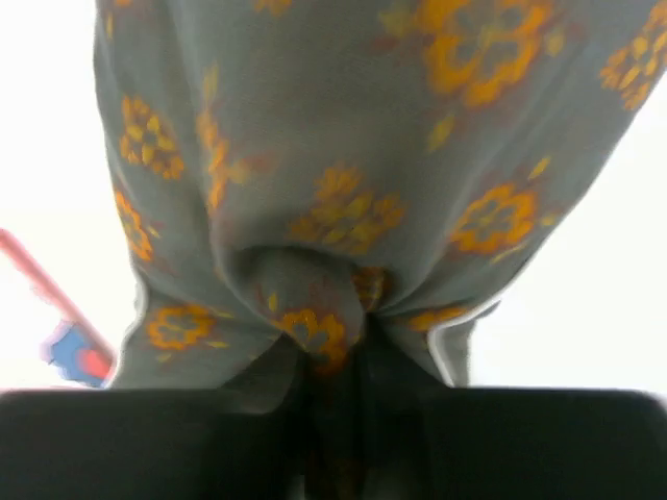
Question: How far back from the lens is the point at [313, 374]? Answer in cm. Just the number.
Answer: 9.7

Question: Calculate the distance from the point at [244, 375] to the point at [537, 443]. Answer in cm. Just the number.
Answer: 6.5

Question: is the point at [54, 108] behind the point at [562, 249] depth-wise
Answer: Yep

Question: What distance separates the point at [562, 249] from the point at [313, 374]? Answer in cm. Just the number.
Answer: 10.5

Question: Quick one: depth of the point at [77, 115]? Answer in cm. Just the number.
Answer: 17.5

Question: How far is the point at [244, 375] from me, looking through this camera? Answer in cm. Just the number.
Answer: 8.5

